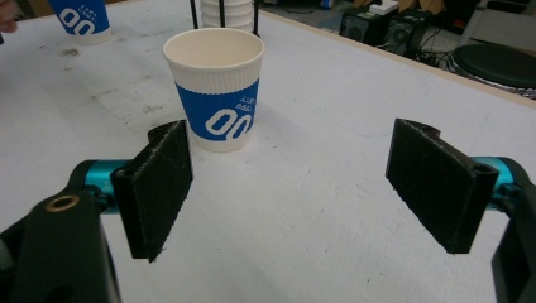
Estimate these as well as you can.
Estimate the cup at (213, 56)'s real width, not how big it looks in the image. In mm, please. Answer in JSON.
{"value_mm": 63}
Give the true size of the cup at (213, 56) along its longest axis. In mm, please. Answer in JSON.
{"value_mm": 109}
